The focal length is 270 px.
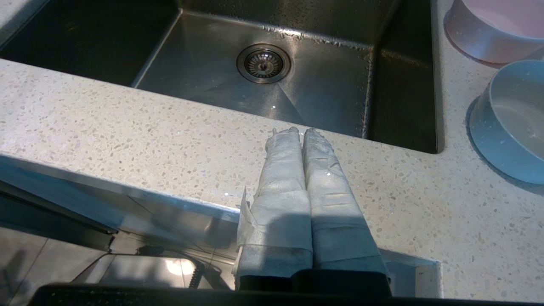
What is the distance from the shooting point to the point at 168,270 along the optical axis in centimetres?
75.4

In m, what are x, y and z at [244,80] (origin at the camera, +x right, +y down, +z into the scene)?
(-0.062, -0.159, 0.577)

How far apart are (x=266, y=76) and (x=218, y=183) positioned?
0.40 metres

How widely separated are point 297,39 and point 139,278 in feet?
2.46

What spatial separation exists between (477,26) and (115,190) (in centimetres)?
40.7

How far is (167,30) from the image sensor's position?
626mm

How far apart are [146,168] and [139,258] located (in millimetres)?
662

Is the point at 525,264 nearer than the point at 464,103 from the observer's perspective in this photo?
Yes

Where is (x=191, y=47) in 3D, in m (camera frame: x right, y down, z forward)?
(-0.185, -0.244, 0.613)

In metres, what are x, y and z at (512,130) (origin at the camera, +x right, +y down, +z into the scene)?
(0.244, -0.025, 0.274)

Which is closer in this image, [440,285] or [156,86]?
[440,285]

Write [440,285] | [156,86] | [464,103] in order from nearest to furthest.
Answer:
[440,285], [464,103], [156,86]

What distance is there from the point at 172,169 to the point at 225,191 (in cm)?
5.2

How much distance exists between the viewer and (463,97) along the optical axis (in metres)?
0.30

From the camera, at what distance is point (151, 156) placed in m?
0.25

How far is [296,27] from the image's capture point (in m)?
0.64

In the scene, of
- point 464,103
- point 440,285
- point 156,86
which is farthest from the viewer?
point 156,86

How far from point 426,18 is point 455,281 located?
343mm

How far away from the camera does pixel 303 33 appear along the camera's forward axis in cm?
63.9

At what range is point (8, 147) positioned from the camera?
246mm

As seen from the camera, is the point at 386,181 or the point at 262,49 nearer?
the point at 386,181

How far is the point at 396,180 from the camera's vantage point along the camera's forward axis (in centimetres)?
24.7

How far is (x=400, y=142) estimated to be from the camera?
1.231 feet
